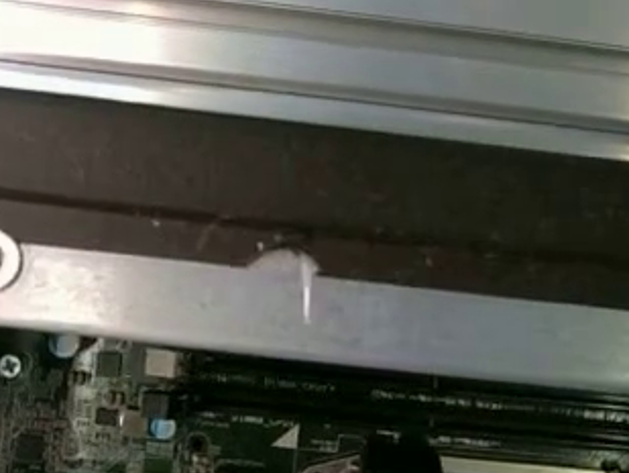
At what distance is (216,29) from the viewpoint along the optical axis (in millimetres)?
241

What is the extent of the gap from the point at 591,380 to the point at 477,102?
187 millimetres

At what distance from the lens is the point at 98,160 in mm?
64

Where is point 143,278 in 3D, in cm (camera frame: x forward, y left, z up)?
(6.5, 1.4, -0.3)

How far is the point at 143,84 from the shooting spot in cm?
24.3

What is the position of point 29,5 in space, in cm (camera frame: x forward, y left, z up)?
(24.0, 8.4, 6.8)

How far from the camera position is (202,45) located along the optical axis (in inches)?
9.52

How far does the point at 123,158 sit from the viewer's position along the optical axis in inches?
2.52

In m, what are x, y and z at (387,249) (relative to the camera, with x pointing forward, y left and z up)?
(0.065, -0.006, -0.001)

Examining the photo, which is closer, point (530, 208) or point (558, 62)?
point (530, 208)

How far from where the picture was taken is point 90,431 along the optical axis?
0.217 metres

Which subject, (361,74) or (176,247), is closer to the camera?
(176,247)

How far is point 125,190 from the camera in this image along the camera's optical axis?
6.4cm

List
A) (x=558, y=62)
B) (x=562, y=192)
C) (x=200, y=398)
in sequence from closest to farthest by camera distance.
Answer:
(x=562, y=192) → (x=200, y=398) → (x=558, y=62)

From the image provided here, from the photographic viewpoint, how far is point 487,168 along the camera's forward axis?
0.209ft

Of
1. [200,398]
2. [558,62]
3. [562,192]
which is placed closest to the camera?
[562,192]

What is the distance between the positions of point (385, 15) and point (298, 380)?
11.0 centimetres

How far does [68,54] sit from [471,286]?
8.03 inches

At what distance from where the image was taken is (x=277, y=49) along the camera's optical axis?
24.2cm

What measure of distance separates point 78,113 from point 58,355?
161 millimetres

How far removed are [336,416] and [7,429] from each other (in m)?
0.087

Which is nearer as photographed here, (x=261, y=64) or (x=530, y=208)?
(x=530, y=208)
